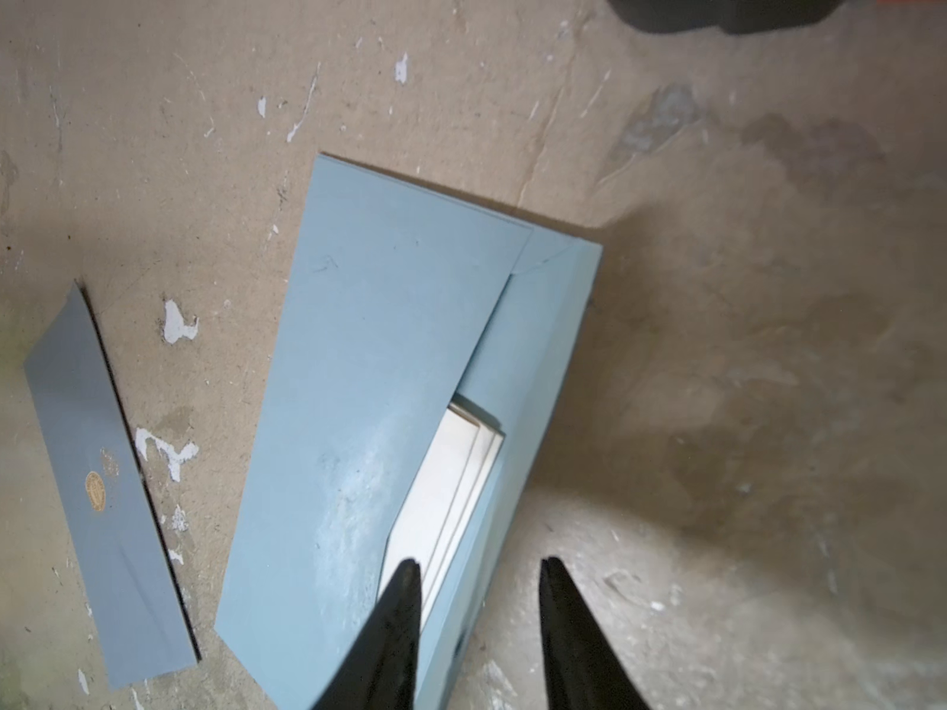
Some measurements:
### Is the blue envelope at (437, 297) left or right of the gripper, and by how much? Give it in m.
0.014 to the left

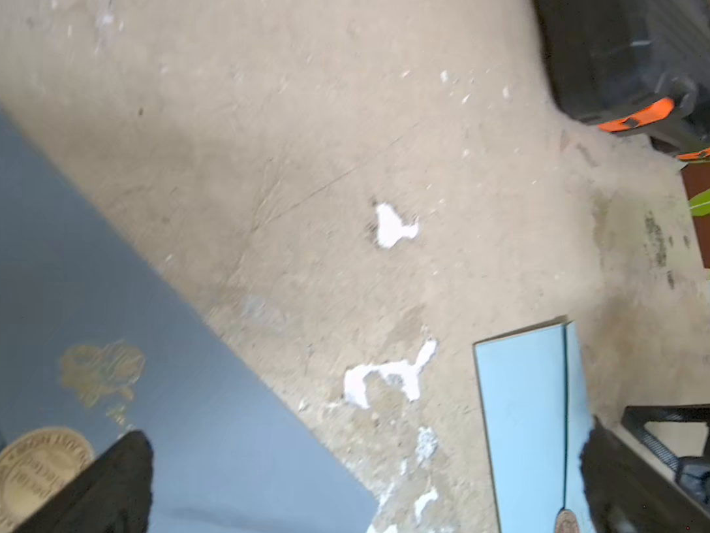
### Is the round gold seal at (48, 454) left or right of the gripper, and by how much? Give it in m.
0.090 to the left

